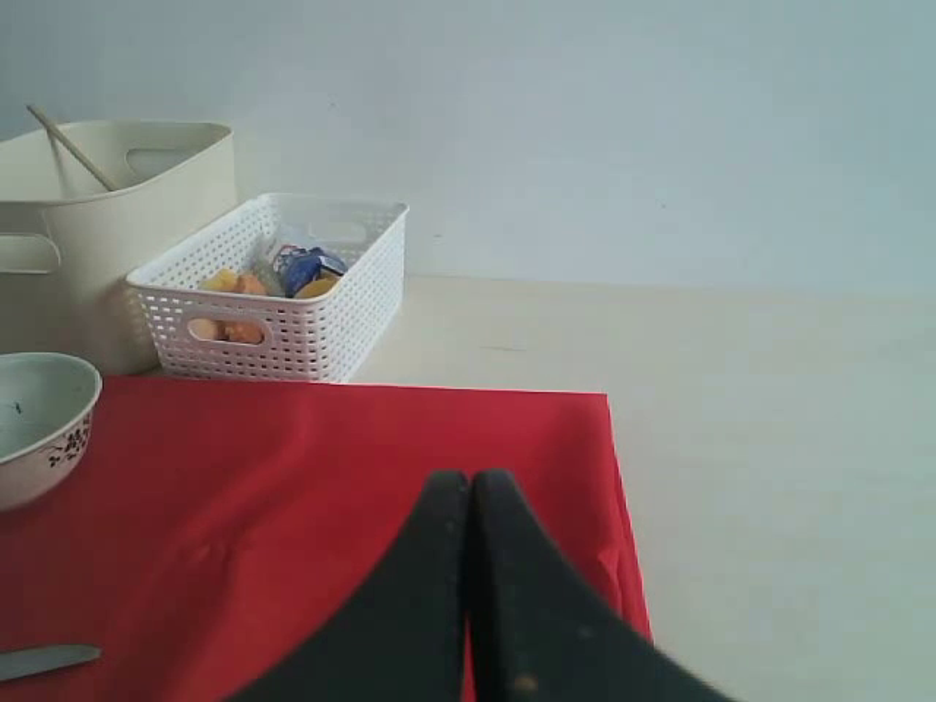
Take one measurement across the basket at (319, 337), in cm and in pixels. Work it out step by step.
Physical size: about 21.5 cm
Edges: (127, 279), (400, 294)
Apparent size = sqrt((400 - 127)^2 + (294 - 279)^2) = 273 px
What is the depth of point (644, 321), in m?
0.622
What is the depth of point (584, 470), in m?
0.416
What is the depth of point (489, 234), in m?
0.683
